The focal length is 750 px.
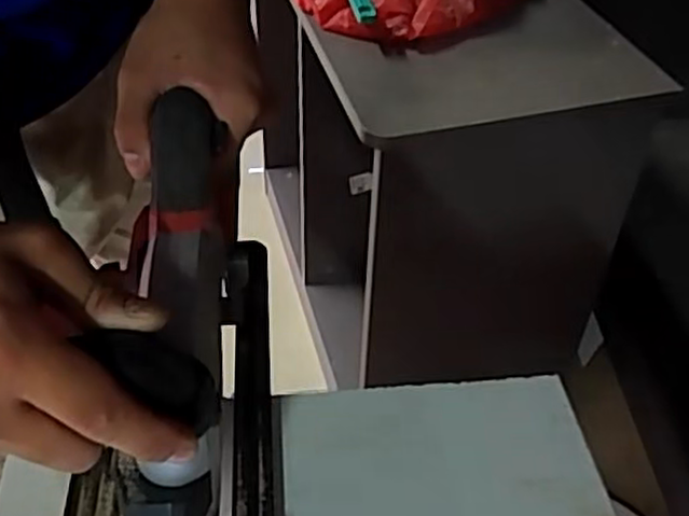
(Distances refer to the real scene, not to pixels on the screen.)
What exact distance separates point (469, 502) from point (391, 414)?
0.194 feet

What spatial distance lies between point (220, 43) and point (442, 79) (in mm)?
449

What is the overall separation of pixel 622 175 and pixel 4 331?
778mm

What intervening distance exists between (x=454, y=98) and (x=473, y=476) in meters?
0.473

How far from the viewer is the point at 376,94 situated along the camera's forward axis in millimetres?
775

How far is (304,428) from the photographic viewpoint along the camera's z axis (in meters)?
0.411

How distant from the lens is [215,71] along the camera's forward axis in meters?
0.389

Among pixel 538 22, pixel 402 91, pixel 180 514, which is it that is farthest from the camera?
pixel 538 22

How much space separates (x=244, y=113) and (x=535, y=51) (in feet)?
1.775

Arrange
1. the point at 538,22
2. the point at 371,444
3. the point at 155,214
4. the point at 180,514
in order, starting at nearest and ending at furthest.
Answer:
1. the point at 180,514
2. the point at 155,214
3. the point at 371,444
4. the point at 538,22

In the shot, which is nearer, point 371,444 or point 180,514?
point 180,514

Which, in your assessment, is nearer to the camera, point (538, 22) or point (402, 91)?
point (402, 91)

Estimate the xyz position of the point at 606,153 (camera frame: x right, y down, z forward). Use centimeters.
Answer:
(29.2, -12.1, 86.1)

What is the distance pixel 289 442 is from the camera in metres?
0.405

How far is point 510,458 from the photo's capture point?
1.330 ft

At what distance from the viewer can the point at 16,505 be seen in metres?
0.375

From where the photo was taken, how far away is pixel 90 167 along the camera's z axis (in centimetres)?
56.2

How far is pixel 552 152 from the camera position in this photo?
0.851 m

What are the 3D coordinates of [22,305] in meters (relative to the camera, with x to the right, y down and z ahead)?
(-0.119, 0.017, 0.270)

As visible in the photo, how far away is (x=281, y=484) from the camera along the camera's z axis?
1.273 feet

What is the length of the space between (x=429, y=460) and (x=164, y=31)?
0.873 ft

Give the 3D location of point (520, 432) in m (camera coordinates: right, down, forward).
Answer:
(0.090, 0.089, 0.415)
